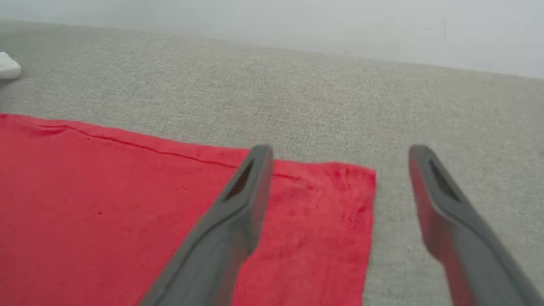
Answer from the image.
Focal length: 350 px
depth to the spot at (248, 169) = 9.9cm.
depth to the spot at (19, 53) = 35.7cm.
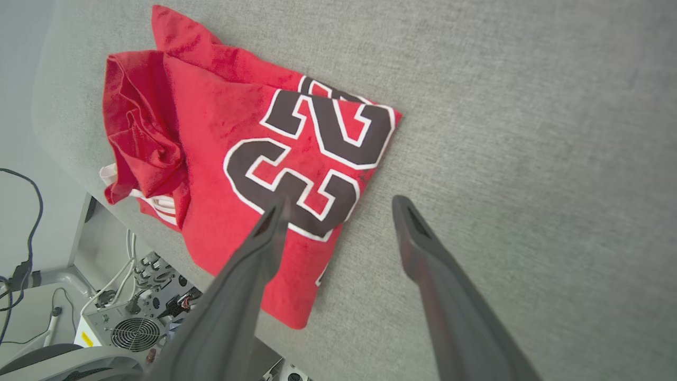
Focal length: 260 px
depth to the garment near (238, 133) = 16.4cm.
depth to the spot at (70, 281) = 99.1cm.
